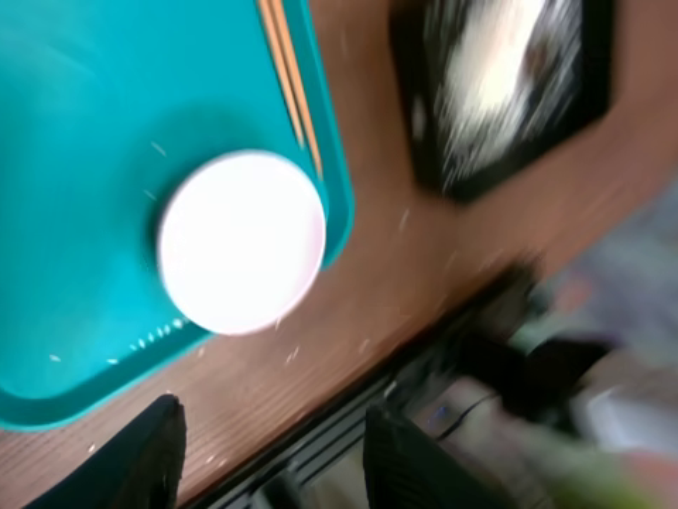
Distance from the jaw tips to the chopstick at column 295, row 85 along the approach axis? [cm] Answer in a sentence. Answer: The chopstick at column 295, row 85 lies ahead of the gripper tips, along the gripper axis, by 28 cm.
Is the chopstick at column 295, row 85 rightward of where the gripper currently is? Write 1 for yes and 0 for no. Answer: 1
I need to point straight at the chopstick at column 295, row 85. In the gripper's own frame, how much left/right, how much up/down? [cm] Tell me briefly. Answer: Shift 1 cm to the right and 4 cm up.
